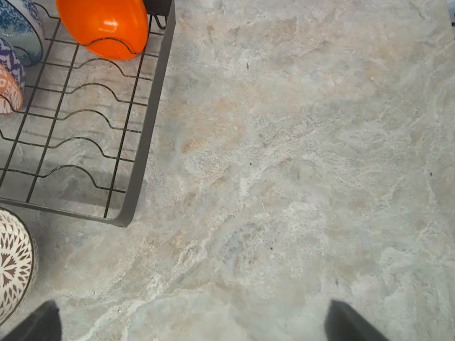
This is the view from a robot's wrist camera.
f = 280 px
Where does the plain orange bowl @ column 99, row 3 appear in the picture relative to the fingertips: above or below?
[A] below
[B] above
B
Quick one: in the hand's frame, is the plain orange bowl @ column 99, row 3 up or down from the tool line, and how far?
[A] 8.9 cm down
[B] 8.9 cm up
B
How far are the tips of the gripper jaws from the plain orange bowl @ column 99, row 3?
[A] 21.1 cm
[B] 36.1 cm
B
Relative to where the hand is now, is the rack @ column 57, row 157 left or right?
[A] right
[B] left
B
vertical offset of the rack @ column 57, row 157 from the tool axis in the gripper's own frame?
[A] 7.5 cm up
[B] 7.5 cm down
B
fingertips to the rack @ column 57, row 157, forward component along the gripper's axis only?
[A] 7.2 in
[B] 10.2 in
B
